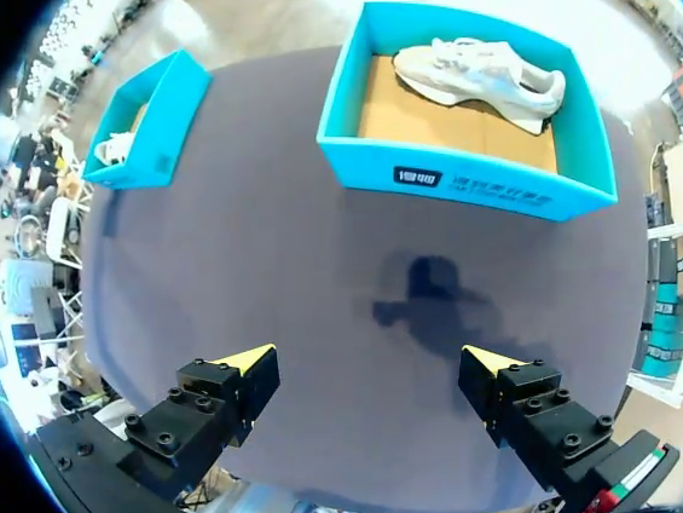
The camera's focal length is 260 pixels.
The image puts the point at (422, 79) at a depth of 313mm.
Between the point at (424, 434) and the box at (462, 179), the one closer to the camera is the box at (462, 179).
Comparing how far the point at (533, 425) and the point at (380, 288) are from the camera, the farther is the point at (380, 288).
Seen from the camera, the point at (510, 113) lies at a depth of 299mm.
